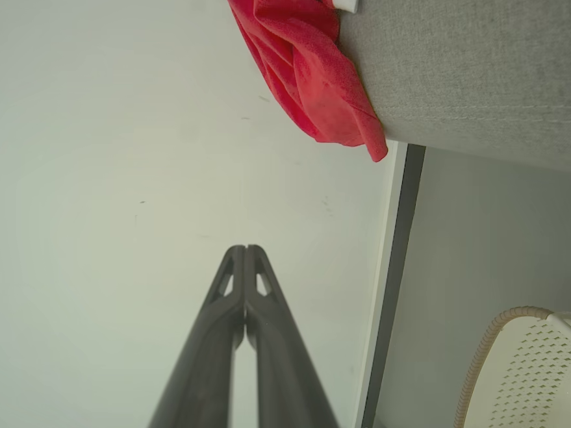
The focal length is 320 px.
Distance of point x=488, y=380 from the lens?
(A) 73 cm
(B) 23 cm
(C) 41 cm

C

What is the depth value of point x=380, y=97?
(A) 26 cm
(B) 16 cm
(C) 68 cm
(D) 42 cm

A

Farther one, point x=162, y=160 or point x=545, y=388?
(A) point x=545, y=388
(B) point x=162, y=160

B

